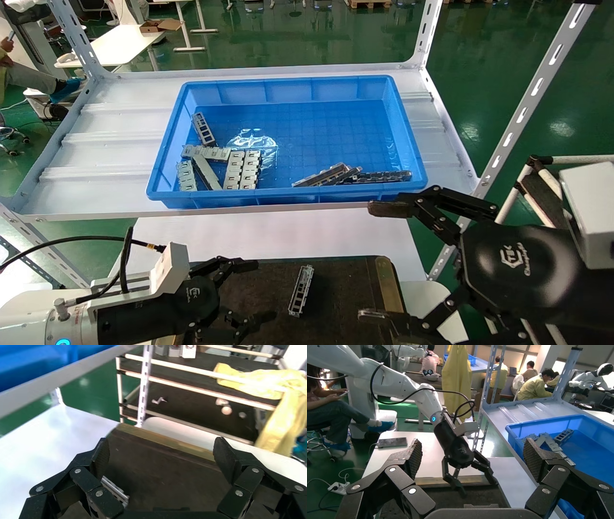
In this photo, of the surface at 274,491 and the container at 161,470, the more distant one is the container at 161,470.
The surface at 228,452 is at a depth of 13.3 centimeters.
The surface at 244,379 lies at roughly 93.6 centimeters from the camera.
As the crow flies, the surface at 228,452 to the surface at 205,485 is 33.0 centimeters.
